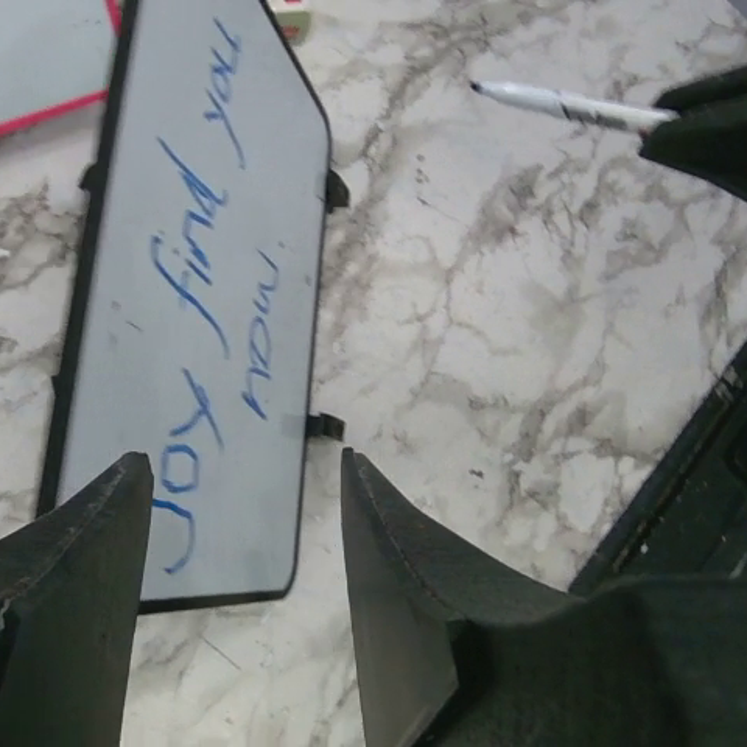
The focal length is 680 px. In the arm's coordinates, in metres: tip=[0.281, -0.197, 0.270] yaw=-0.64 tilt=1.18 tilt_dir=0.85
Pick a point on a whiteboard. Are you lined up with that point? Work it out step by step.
Whiteboard: pixel (185, 369)
Where the gripper would land if it went straight down: (189, 521)
Error right in the image ≈ -0.005 m
Error up in the image ≈ 0.059 m
Image right, in the arm's axes = (cos(yaw), sin(yaw)) = (cos(-0.64), sin(-0.64)) = (0.802, -0.597)
Image up, in the arm's axes = (-sin(yaw), cos(yaw)) = (0.597, 0.802)
Move = error right × image right + error up × image up = -0.005 × (0.802, -0.597) + 0.059 × (0.597, 0.802) = (0.031, 0.050) m
Target = tip + move = (0.281, -0.197) + (0.031, 0.050) = (0.312, -0.147) m
Distance to move = √(0.031² + 0.050²) = 0.059 m
Lined up (within 0.02 m)? 0.059 ≥ 0.02, so no
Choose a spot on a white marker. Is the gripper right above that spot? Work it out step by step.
White marker: pixel (570, 108)
Where the gripper would land if it went straight down: (189, 521)
Error right in the image ≈ 0.127 m
Error up in the image ≈ 0.146 m
Image right, in the arm's axes = (cos(yaw), sin(yaw)) = (cos(-0.64), sin(-0.64)) = (0.802, -0.597)
Image up, in the arm's axes = (-sin(yaw), cos(yaw)) = (0.597, 0.802)
Move = error right × image right + error up × image up = 0.127 × (0.802, -0.597) + 0.146 × (0.597, 0.802) = (0.189, 0.041) m
Target = tip + move = (0.281, -0.197) + (0.189, 0.041) = (0.470, -0.156) m
Distance to move = √(0.189² + 0.041²) = 0.193 m
Lined up (within 0.02 m)? 0.193 ≥ 0.02, so no
